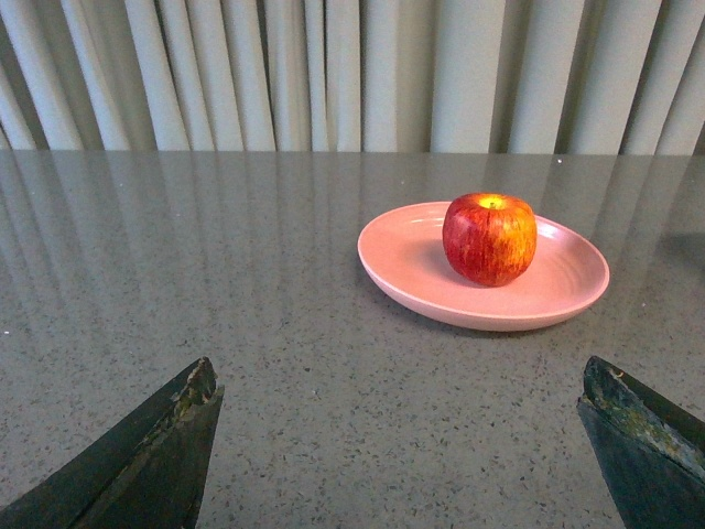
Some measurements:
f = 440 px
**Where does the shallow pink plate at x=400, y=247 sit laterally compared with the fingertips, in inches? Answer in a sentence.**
Measured left/right from the fingertips, the shallow pink plate at x=400, y=247 sits 1.4in right.

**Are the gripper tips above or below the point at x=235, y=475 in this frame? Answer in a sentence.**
In the frame, the gripper tips are above the point at x=235, y=475.

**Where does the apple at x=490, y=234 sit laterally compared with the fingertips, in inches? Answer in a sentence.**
Measured left/right from the fingertips, the apple at x=490, y=234 sits 3.5in right.

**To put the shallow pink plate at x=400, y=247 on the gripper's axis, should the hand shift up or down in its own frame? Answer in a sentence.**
To aim directly at the shallow pink plate at x=400, y=247, the end effector must shift, in its own frame, down.

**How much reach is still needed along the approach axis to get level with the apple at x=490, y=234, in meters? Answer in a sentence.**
The apple at x=490, y=234 lies ahead of the gripper tips, along the gripper axis, by 0.205m.

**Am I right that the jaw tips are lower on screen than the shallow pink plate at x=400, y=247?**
Yes.

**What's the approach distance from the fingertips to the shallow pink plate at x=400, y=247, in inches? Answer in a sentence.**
The gripper's remaining advance to be level with the shallow pink plate at x=400, y=247 is 10.9in.

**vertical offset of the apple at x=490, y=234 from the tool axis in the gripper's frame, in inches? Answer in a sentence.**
In the gripper's frame, the vertical correction needed to align with the apple at x=490, y=234 is 2.5in down.

